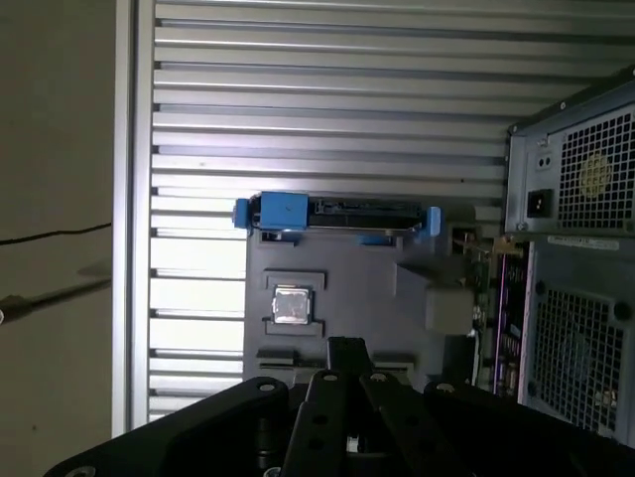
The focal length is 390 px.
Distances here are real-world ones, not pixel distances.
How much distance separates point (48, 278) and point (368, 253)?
3.928 feet

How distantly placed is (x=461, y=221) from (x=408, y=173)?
6.9cm

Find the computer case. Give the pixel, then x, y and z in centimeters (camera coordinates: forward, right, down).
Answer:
(575, 248), at (27.1, 18.0, 0.4)

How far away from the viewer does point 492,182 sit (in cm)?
37.8

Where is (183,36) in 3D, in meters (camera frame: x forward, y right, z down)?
(0.370, -0.129, -0.197)

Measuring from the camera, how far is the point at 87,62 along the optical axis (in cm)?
117.0

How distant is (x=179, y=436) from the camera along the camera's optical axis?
0.090m

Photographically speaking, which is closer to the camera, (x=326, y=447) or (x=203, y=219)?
(x=326, y=447)

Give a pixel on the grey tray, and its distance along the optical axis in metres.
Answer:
(367, 289), 0.374 metres

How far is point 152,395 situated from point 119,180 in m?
0.213

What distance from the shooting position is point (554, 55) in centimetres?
37.2

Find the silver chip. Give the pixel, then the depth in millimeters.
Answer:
(288, 304), 362 millimeters

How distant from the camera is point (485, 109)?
37.4 centimetres

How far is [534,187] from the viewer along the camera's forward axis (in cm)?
35.0

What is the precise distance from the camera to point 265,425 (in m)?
0.108

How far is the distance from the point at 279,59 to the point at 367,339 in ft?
0.919

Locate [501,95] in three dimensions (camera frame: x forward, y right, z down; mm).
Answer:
(374, 176, -141)

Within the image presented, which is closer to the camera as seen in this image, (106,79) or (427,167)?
(427,167)

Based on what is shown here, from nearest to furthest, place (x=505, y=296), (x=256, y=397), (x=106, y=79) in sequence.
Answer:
(x=256, y=397), (x=505, y=296), (x=106, y=79)

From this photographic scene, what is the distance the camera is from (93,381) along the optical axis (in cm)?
120.3
